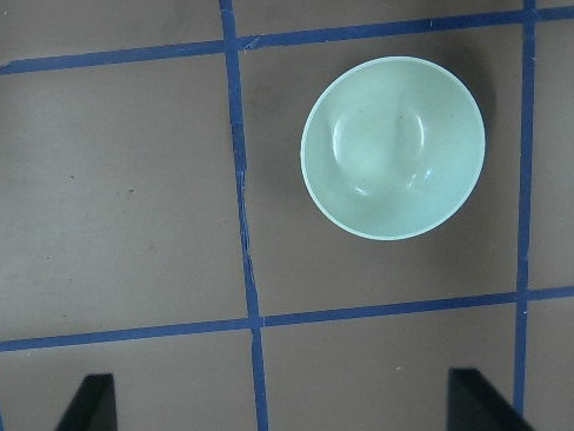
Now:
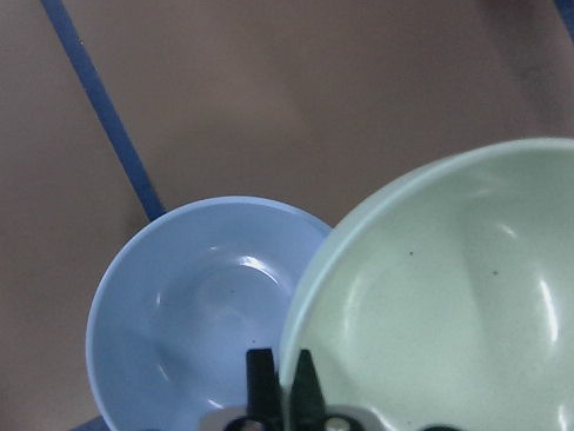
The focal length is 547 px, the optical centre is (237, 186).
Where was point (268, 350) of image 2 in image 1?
on the gripper
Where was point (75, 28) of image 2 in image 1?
out of view
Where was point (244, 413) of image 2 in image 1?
on the gripper
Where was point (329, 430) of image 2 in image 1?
on the gripper
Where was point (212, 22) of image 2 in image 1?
out of view
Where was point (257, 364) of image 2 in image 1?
on the gripper
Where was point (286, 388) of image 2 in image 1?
on the gripper
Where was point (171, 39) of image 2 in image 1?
out of view
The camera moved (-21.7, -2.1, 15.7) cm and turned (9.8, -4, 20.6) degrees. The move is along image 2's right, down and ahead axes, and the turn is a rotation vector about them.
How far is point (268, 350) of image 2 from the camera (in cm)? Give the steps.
In image 1: it moves with the camera, so can't triangulate
Depth ≈ 15.6 cm
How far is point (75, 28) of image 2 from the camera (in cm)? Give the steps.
In image 1: out of view, so can't triangulate
Depth ≈ 29.1 cm
